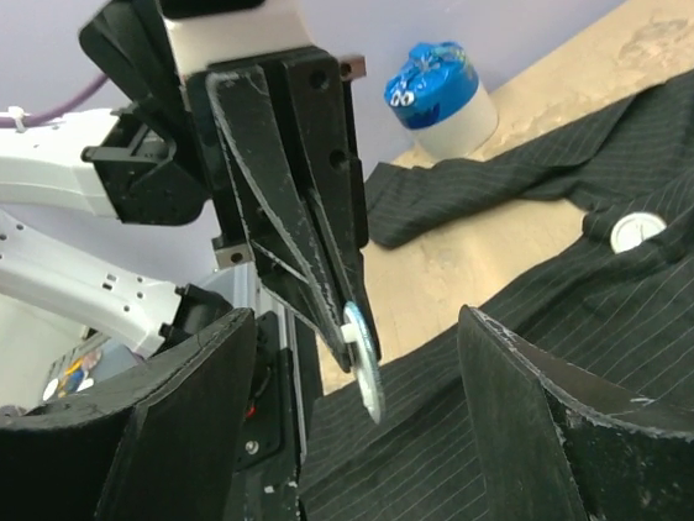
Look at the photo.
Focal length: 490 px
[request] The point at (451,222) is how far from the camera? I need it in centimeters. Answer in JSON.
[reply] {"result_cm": 55.5}
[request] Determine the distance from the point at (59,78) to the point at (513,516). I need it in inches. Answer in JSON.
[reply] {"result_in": 27.8}
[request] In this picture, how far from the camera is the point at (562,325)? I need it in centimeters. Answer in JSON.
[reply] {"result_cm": 39.6}
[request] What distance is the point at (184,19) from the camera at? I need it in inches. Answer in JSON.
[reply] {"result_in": 7.4}
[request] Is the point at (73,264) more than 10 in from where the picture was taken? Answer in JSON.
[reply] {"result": true}
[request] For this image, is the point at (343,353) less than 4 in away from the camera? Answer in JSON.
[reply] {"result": false}
